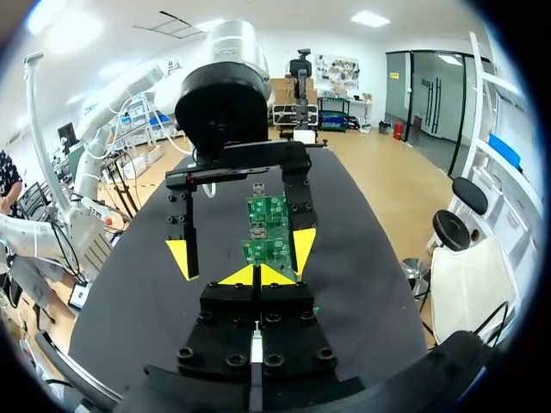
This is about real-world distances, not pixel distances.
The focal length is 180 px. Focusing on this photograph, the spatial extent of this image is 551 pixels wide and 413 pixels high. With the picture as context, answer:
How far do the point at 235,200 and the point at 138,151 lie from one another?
417.9 centimetres

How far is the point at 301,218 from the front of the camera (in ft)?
0.469

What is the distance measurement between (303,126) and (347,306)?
247.1 centimetres

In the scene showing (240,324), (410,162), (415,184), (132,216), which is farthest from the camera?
(410,162)

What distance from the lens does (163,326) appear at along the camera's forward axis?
21.2cm

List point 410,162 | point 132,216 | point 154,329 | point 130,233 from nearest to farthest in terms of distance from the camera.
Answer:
point 154,329
point 130,233
point 132,216
point 410,162

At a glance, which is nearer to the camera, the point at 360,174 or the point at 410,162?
the point at 360,174

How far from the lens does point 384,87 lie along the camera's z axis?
3.007 metres

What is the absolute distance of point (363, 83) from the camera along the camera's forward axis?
3035 mm

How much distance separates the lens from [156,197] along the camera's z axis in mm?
537

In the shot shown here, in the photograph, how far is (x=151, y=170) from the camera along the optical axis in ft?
8.891

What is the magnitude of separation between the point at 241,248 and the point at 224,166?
0.763 ft

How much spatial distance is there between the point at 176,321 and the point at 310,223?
269 millimetres

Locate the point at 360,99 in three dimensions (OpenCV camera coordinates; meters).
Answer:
(2.174, -2.303, 3.230)

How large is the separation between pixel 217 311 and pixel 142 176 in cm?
326.7

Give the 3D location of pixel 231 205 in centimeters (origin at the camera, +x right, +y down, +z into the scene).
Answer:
(-8.7, 1.2, 47.4)

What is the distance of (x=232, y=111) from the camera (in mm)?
113

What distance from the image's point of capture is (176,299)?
0.259 metres

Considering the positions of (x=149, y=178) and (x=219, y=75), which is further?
(x=149, y=178)

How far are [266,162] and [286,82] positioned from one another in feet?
11.417

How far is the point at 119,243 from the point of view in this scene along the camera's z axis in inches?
14.46

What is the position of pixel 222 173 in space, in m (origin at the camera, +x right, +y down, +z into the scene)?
(-0.040, -0.026, 0.169)

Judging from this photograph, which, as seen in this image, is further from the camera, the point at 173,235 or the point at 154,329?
the point at 154,329
